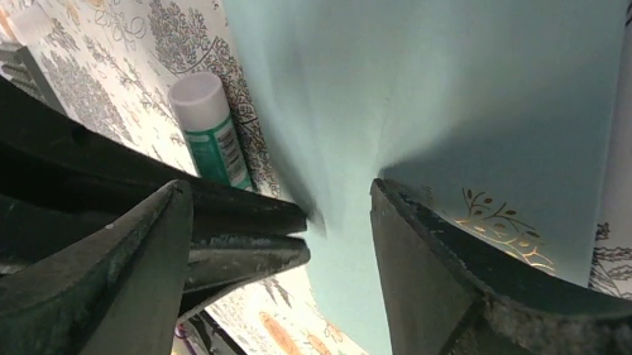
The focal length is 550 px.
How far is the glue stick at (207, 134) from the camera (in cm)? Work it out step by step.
True size ≈ 1.7 cm
Edges: (187, 141), (234, 127)
Size in pixels = √((234 - 187)² + (141 - 127)²) = 49 px
Depth = focal length × true size / size in pixels = 550 × 1.7 / 49 = 19.1 cm
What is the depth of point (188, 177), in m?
0.182
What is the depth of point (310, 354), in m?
0.302
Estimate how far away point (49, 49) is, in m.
0.391
